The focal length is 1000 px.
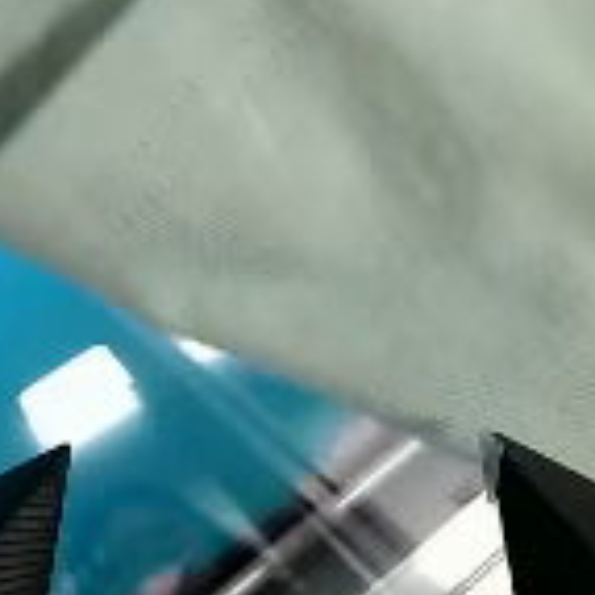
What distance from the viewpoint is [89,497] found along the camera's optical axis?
0.748 ft

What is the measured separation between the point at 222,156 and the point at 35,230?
4.4 centimetres

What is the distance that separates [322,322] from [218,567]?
7.4 centimetres

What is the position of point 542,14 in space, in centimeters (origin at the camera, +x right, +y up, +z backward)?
(6.2, 7.2, -25.7)

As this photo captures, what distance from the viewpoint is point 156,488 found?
241 millimetres

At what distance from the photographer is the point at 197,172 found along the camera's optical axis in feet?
0.684

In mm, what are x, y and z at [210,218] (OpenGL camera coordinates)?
(-19, 17, -216)

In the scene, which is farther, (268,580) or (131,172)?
(268,580)

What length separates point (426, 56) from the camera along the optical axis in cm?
23.7

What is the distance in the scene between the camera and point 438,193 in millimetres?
263

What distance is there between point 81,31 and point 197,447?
0.354 ft

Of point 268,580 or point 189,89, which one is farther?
point 268,580

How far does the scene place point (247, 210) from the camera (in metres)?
0.222

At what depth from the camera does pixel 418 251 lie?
0.268m

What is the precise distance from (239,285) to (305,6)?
6.3 cm

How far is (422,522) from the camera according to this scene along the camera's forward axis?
323 mm

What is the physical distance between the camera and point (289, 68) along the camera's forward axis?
212mm

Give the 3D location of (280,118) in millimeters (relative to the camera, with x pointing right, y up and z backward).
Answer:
(-4, 39, -217)

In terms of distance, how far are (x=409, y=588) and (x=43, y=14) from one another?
0.234 metres

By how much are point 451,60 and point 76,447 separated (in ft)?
0.417
